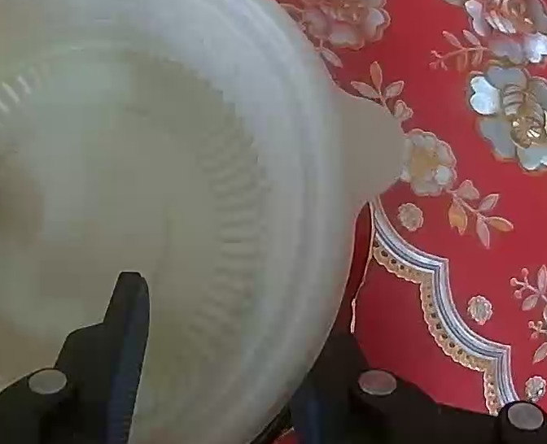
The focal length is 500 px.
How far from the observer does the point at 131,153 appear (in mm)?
143

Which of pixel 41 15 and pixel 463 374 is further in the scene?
pixel 463 374

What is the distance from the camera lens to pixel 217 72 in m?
0.125

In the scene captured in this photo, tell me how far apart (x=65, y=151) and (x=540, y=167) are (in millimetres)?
203

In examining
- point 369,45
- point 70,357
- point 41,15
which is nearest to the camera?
point 70,357

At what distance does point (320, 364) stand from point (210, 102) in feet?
0.250

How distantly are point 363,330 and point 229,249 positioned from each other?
89 millimetres

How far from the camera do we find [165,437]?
9.0 centimetres

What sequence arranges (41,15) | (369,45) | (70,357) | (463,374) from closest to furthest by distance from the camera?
(70,357), (41,15), (463,374), (369,45)

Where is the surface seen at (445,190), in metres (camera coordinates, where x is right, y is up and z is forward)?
(0.076, 0.012, 0.211)

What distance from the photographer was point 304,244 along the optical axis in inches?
3.71

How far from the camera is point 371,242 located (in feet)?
0.679

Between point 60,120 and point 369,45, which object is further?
point 369,45

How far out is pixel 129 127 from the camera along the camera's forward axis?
143mm

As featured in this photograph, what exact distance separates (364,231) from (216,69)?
10.9 cm

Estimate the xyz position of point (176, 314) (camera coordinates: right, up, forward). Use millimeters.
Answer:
(-27, -26, 137)

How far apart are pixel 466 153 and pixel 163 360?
158 millimetres

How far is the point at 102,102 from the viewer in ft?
0.467

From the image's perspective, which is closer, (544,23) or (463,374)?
(463,374)

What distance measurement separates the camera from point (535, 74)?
8.76 inches

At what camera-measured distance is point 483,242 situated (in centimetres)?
20.7

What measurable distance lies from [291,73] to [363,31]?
0.143 meters

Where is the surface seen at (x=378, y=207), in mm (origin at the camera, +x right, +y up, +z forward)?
(44, 5, 209)
